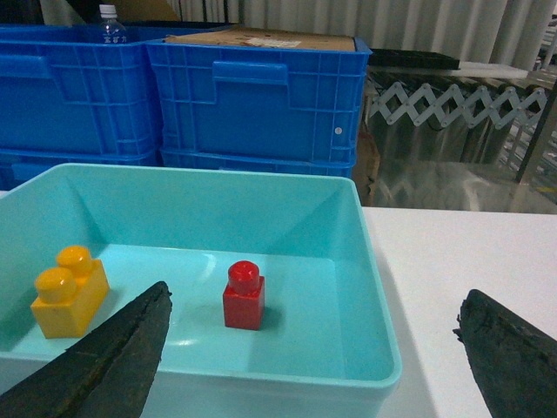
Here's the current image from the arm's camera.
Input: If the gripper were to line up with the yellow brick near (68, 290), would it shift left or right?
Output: Left
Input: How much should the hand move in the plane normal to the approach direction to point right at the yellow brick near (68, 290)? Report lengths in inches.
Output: Left 7.1 inches; down 4.5 inches
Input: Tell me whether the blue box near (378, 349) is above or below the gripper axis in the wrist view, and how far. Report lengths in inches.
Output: Down 3.5 inches
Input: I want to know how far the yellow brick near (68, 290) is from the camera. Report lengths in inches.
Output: 10.7 inches
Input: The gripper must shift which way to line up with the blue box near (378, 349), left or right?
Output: Right
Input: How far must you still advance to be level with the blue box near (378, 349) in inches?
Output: 2.1 inches
